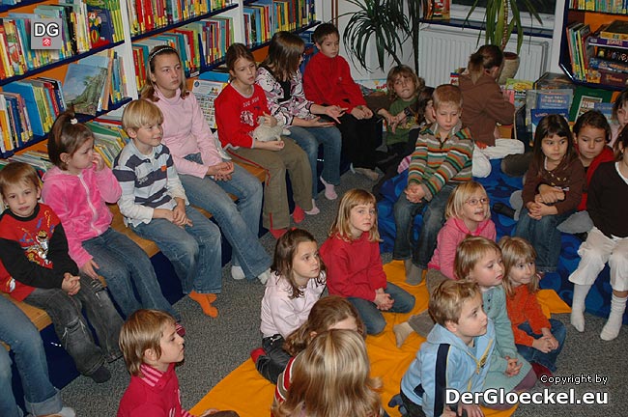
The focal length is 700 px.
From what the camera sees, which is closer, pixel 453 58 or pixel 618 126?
pixel 618 126

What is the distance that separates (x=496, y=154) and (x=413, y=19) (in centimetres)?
174

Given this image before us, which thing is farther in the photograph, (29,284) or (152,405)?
(29,284)

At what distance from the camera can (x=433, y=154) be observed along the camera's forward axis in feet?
12.9

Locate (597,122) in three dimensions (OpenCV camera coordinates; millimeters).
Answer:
(1518, -463, 3729)

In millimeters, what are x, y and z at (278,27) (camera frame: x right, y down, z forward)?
(-273, -1401, 5387)

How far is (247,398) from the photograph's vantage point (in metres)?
3.12

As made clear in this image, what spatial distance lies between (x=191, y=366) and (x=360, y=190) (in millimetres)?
1167

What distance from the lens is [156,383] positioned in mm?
2543

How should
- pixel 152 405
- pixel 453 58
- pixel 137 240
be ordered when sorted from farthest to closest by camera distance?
pixel 453 58, pixel 137 240, pixel 152 405

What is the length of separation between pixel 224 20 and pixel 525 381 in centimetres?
319

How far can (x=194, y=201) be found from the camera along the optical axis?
3873 millimetres

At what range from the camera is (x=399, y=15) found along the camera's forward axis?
220 inches

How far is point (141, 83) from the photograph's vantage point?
4395 millimetres

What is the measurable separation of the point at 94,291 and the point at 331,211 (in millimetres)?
1900

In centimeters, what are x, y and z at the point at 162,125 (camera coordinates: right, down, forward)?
(-85, -47, 393)

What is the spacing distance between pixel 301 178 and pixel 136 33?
4.46ft

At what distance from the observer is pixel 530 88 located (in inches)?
198

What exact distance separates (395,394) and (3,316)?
1729 mm

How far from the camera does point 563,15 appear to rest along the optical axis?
4965 millimetres

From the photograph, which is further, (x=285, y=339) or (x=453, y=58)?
(x=453, y=58)

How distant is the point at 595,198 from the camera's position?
3.51m

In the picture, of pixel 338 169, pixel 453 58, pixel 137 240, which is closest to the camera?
pixel 137 240
